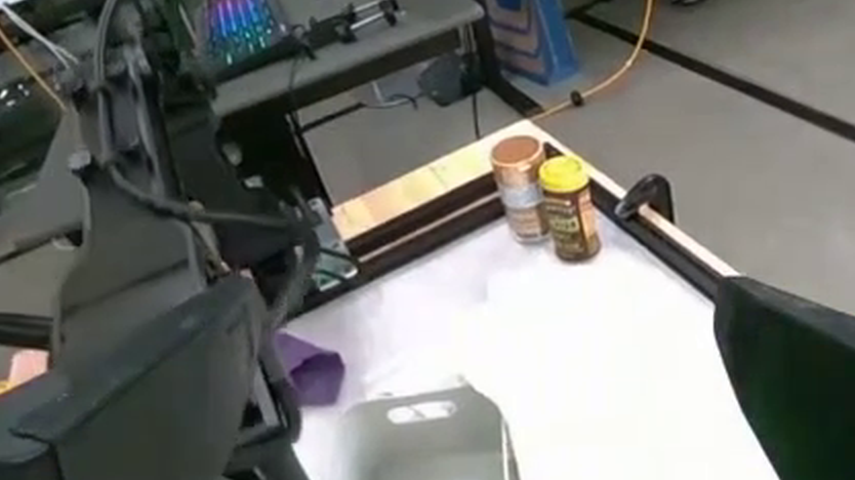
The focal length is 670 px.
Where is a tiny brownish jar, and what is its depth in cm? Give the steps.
Position in the image: (566, 181)
Edge pixels: (558, 156), (578, 261)
Apparent size = √((578 - 558)² + (261 - 156)²) = 107 px
Real size ≈ 11.7 cm
Distance = focal length · real size / apparent size = 670 · 11.7 / 107 = 73.3 cm
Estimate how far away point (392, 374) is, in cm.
66.4
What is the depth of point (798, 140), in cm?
219.0
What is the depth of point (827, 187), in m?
1.976
